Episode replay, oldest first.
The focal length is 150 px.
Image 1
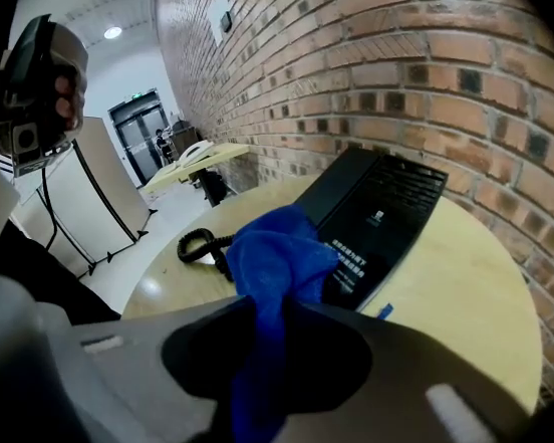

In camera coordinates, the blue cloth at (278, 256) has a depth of 10.7 centimeters.
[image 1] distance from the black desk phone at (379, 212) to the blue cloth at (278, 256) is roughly 9.3 centimeters
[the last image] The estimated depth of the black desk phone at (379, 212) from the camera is 11.6 centimeters.
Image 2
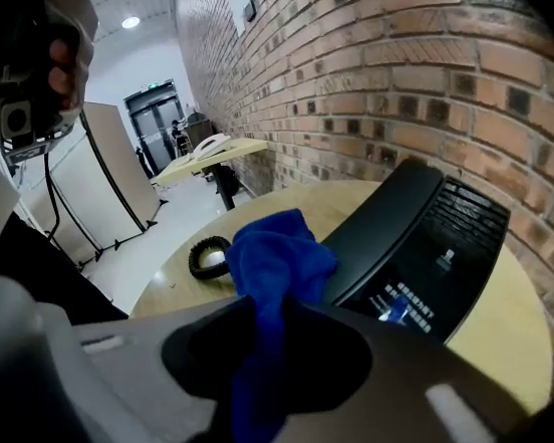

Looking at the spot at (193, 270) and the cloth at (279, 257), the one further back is the spot at (193, 270).
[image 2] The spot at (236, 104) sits 104.4 centimeters from the camera.
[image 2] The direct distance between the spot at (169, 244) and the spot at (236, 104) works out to 151.0 centimeters.
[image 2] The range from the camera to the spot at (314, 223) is 23.8 centimeters.
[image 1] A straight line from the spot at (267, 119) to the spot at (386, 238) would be 72.3 centimeters long.
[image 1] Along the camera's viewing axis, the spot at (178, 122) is 257.6 centimeters out.
